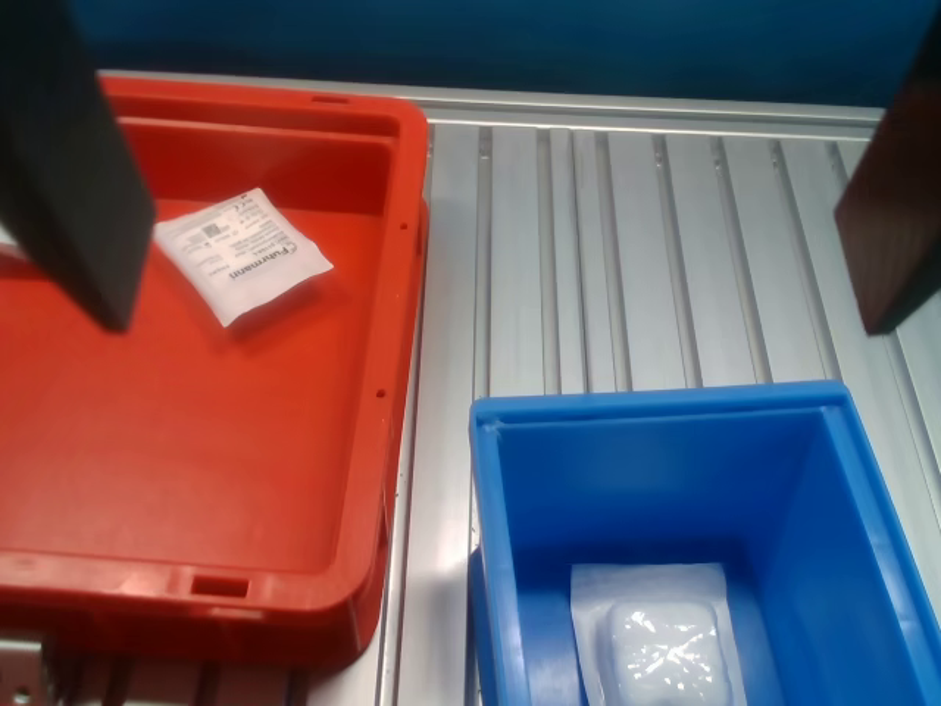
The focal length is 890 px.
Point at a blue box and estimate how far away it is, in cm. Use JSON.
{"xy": [756, 478], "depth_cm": 39.1}
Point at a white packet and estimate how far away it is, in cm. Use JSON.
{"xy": [237, 249], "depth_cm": 51.0}
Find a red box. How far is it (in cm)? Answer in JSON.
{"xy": [200, 469], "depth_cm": 45.9}
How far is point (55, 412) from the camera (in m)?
0.472
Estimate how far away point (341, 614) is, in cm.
35.5
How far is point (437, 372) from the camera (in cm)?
50.5
